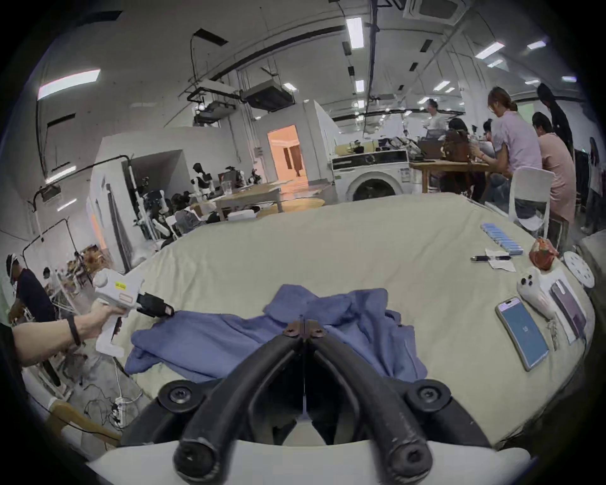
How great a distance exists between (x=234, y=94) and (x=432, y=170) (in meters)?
5.867

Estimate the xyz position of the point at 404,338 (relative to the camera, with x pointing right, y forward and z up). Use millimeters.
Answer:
(150, 214, -141)

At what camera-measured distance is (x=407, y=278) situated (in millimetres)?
340

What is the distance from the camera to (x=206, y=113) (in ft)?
13.371

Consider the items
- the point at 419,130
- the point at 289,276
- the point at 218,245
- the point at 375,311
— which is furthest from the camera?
the point at 419,130

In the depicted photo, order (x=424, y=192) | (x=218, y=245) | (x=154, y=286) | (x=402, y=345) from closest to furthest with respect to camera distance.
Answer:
(x=402, y=345) → (x=154, y=286) → (x=218, y=245) → (x=424, y=192)

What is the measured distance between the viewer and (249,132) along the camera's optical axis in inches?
211.37

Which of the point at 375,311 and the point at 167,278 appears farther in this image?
the point at 167,278

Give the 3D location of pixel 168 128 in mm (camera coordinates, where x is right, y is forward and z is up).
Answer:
(-3676, 3338, 3116)

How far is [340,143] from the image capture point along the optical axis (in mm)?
6669

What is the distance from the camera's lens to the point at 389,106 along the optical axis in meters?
5.625

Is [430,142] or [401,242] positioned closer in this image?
[401,242]

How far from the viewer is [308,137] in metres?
5.448

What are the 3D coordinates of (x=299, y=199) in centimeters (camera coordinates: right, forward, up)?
(-4.1, 225.5, 55.1)

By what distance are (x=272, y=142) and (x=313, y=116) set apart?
1.741 meters

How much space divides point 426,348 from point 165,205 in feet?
12.293

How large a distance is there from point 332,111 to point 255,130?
3411mm

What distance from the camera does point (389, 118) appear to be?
18.949 ft

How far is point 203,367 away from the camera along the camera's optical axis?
8.97 inches

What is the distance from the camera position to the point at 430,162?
1022mm

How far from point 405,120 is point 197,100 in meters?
7.647

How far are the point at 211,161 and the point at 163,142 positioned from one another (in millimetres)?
1719

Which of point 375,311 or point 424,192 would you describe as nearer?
point 375,311
